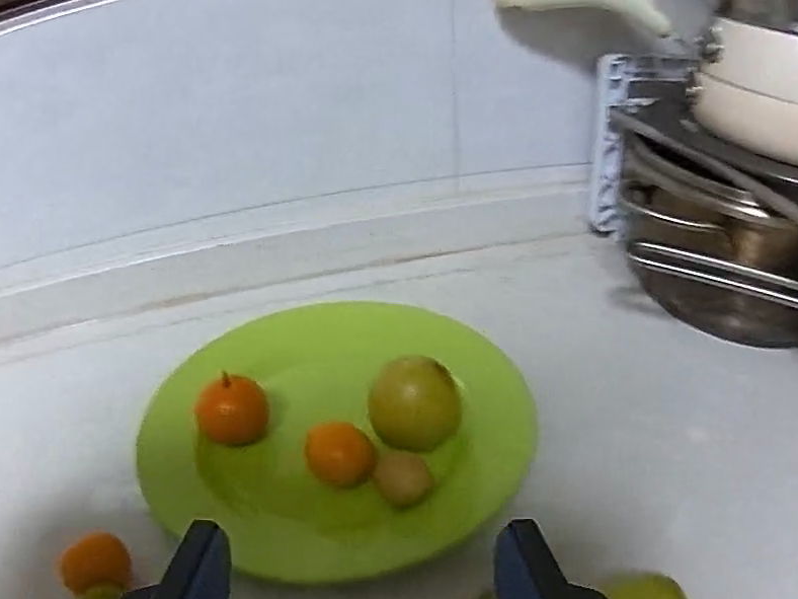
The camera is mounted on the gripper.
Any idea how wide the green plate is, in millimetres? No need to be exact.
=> 215 mm
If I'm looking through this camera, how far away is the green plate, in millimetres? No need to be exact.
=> 401 mm
